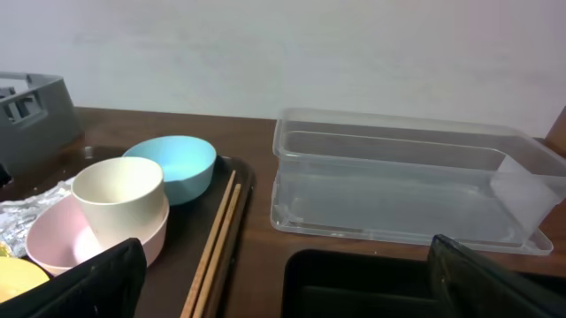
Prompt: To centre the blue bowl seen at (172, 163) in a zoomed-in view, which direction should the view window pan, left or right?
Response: Left.

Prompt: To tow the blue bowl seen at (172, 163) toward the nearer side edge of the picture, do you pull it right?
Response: No.

